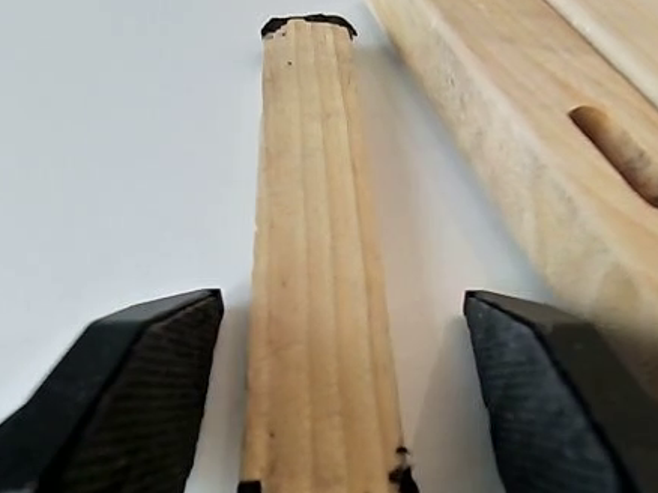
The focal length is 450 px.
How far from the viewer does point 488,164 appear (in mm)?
107

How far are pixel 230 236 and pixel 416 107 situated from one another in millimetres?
73

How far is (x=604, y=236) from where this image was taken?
78 millimetres

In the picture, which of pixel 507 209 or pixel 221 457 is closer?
pixel 221 457

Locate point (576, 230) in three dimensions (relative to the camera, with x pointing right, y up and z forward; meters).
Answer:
(0.046, 0.003, 0.084)

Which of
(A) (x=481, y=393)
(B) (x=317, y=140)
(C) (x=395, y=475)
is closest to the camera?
(C) (x=395, y=475)

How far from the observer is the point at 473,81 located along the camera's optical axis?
10.7 centimetres

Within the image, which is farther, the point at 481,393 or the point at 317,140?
the point at 317,140

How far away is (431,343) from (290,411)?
0.04 metres

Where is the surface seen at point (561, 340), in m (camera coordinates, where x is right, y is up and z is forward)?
(0.034, -0.014, 0.065)

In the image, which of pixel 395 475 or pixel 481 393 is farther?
pixel 481 393

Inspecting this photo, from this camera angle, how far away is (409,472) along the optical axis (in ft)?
0.22

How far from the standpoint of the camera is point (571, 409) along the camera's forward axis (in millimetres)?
56

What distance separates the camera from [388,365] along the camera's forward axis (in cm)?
7.6

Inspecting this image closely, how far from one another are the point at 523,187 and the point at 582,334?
0.04 meters

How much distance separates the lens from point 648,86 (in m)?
0.10

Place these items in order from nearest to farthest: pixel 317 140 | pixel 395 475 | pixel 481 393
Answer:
pixel 395 475 < pixel 481 393 < pixel 317 140

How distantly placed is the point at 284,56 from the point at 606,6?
0.277 ft

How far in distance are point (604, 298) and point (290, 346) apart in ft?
0.19

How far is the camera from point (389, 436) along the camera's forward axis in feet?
0.23

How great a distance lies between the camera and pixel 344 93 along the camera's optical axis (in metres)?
0.12

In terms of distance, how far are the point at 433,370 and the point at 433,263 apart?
0.085 ft

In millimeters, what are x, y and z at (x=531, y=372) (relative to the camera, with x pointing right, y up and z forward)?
(30, -19, 66)
